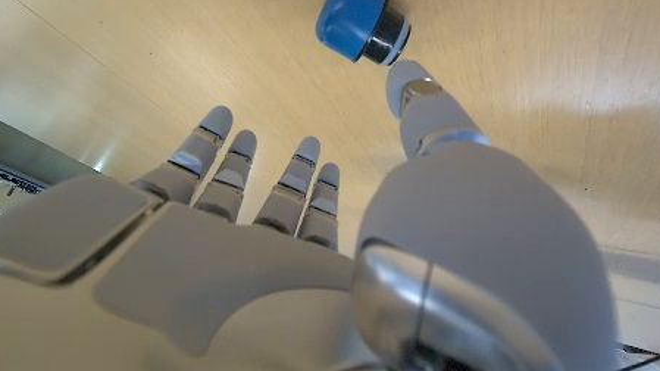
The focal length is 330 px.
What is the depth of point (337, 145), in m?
0.416
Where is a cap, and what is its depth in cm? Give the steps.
Location: (359, 18)
Endpoints: (325, 0), (405, 44)
Apparent span = √((405 - 325)² + (44 - 0)²) = 91 px
Physical span ≈ 5.3 cm
Depth = focal length × physical span / apparent span = 330 × 5.3 / 91 = 19.2 cm
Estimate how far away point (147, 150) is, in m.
0.725
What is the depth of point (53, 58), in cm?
46.8
